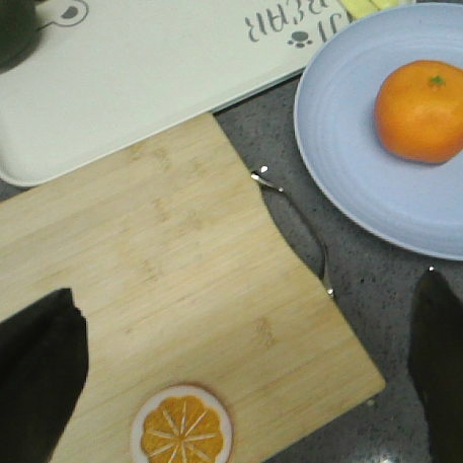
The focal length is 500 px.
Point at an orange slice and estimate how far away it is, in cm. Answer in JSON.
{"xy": [181, 435], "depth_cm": 28.6}
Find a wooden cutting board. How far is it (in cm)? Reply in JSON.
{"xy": [183, 276], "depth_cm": 33.1}
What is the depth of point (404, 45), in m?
0.420
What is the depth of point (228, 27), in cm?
44.4
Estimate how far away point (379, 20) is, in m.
0.409
